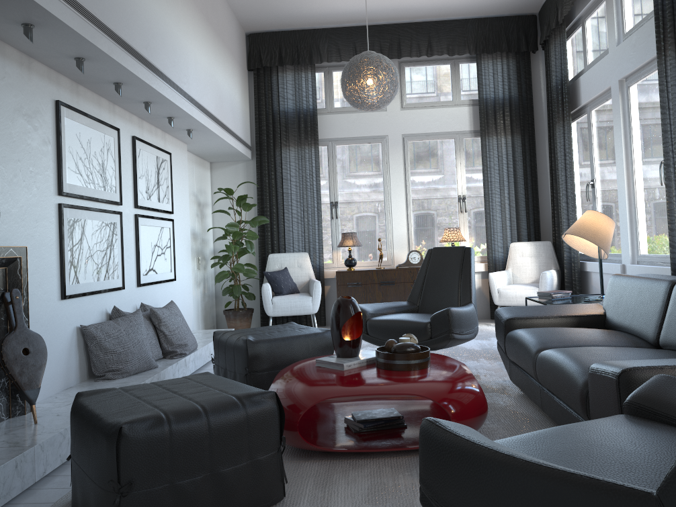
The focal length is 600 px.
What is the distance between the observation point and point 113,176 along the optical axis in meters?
3.90

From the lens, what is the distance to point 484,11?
6.27m

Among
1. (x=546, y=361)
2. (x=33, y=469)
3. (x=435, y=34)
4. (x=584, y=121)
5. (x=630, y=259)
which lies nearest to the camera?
(x=33, y=469)

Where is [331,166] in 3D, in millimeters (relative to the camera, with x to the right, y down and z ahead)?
(-72, -973, 6644)

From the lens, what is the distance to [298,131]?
6.54 meters

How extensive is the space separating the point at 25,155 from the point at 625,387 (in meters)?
2.80

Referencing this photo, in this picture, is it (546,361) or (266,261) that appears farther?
(266,261)

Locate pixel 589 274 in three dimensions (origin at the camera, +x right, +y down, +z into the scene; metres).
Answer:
(2.37, 0.20, 5.62)

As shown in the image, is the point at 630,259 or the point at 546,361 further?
the point at 630,259

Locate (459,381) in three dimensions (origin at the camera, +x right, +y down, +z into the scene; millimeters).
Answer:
(500, 522, 2464)

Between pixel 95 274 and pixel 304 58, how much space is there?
381 centimetres

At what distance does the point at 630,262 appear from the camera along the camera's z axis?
4.72 m

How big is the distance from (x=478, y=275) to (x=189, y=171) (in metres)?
3.27

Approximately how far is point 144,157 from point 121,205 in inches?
23.8

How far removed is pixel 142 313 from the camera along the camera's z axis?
4080 millimetres

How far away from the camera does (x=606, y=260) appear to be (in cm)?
531

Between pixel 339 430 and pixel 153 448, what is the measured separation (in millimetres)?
1162

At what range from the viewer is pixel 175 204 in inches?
203

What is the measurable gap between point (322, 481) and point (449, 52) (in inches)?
211

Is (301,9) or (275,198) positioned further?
(275,198)

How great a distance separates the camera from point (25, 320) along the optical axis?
2768 mm

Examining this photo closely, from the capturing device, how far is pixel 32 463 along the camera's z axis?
2.26 m

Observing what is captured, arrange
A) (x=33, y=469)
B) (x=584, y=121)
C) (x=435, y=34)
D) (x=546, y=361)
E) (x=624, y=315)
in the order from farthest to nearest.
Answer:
(x=435, y=34) → (x=584, y=121) → (x=624, y=315) → (x=546, y=361) → (x=33, y=469)
